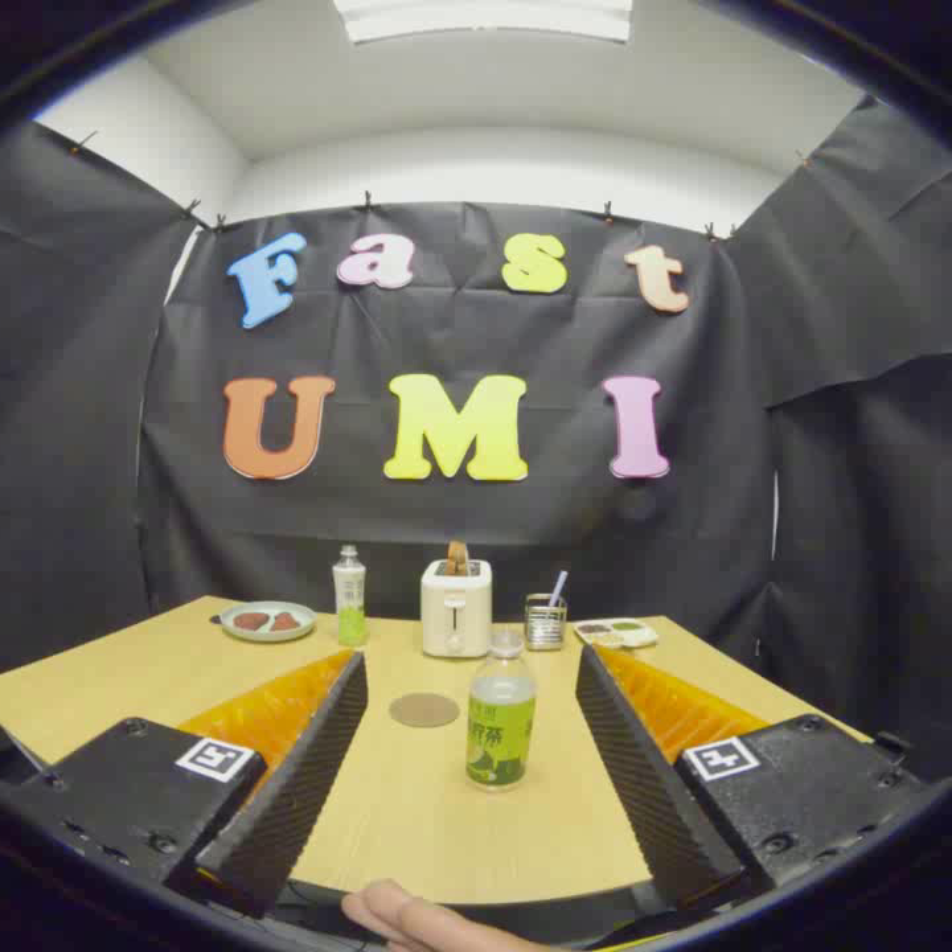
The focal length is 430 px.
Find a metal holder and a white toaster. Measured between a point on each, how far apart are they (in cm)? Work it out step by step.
Metal holder: at (545, 619), depth: about 76.3 cm
White toaster: at (456, 596), depth: about 71.4 cm
Difference across the image: about 17.8 cm
Depth difference = 76.3 - 71.4 = 4.9 cm
Total distance = sqrt(difference across the image^2 + depth difference^2) = sqrt(17.8^2 + 4.9^2) = 18.5 cm
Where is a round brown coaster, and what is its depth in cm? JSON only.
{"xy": [421, 709], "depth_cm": 48.6}
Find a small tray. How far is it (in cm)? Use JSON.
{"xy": [257, 632], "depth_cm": 67.8}
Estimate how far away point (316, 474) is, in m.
1.017
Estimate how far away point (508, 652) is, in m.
0.335
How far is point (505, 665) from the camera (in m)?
0.332
